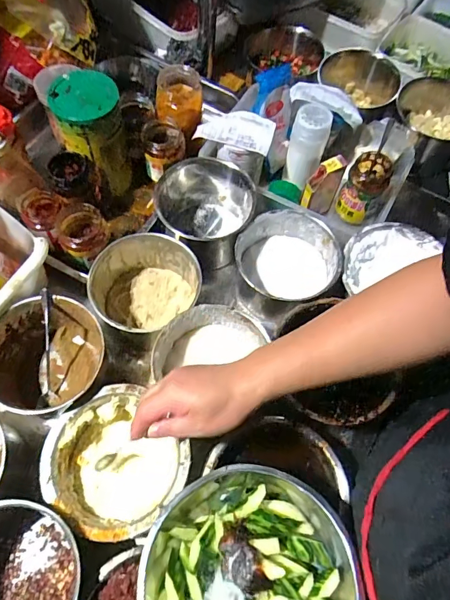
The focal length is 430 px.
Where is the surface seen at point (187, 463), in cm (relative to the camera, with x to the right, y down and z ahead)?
(-4.4, 19.4, 50.7)

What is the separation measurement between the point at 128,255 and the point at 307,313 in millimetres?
286

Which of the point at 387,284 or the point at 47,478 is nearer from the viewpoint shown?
the point at 387,284

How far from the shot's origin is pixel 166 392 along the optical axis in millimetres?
420

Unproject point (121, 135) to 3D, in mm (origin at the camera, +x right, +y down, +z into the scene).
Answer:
(-174, -277, 721)

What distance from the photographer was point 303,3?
0.818 meters

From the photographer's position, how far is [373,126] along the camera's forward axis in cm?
76.9

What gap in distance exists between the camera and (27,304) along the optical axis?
0.575 m

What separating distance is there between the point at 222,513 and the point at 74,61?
2.518 feet

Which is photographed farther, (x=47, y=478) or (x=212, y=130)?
(x=212, y=130)

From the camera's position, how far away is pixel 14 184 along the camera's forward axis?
25.46 inches

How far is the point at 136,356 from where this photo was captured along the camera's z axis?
0.649 metres

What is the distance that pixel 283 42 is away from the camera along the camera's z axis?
83.4 cm

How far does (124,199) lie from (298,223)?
30.8 cm

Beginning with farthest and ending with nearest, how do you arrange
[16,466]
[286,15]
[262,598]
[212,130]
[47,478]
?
1. [286,15]
2. [212,130]
3. [16,466]
4. [47,478]
5. [262,598]

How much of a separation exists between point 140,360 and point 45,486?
21.5 cm

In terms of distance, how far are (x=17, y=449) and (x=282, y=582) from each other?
0.382 metres

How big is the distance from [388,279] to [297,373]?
0.131m

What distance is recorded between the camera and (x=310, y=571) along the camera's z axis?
1.364ft

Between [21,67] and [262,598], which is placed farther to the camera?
[21,67]

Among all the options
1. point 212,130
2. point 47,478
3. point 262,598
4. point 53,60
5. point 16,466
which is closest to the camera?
point 262,598

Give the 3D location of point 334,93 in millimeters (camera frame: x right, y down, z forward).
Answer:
(184, -347, 718)

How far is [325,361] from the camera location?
42.1 centimetres
